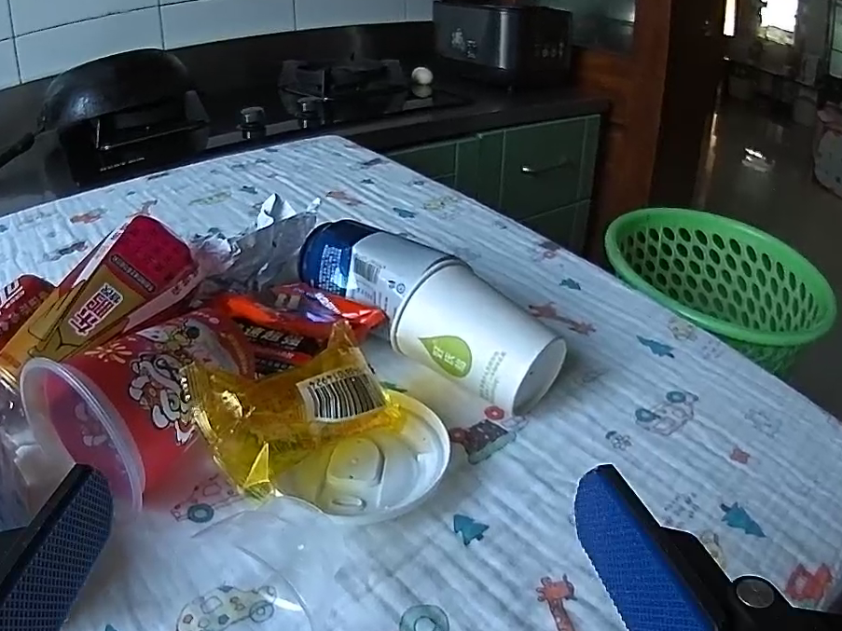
- Which side of the red plastic cup at (117, 406), right or left in the camera view, faces away from the white lid?
- left
- Suppose the robot spins its wrist half a turn around the camera's viewing axis. Would the red plastic cup at (117, 406) then appear right or left of the white lid?
- right
- Suppose the image is rotated 180 degrees. Which of the wok or the white lid would end up nearer the top edge?
- the white lid
- To stop the wok from being pushed sideways into the yellow wrapper, which side of the wok should a stopper go on, left or right, as the camera sees it?
- right
- Wiping the photo from its left edge toward its right edge, which gets reached sooner, the wok or the yellow wrapper?
- the wok
- If an ultrasonic sensor beside the lens pinged both, which echo would return first: the white lid or the wok?
- the white lid
